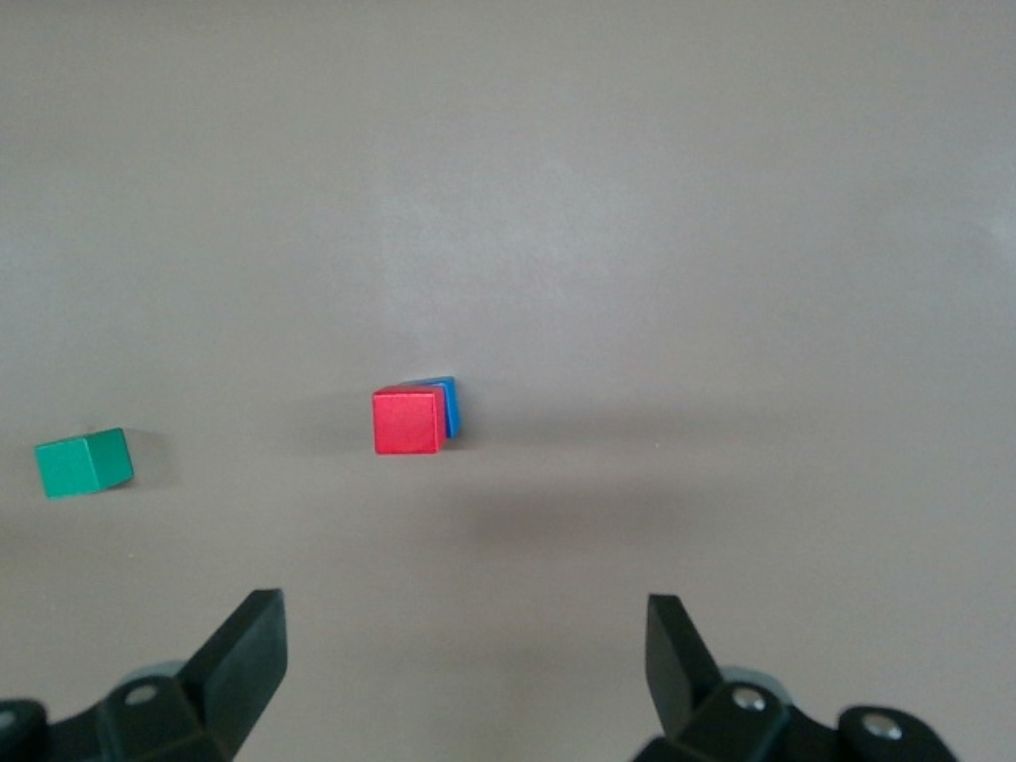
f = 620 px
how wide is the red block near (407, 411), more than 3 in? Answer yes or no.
No.

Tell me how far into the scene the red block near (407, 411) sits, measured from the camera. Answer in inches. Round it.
Approx. 19 in.

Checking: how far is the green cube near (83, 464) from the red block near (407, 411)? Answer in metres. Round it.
Approx. 0.31 m.

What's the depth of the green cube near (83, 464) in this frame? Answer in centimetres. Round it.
Approx. 54 cm.

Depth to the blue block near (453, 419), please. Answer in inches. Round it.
Approx. 21 in.

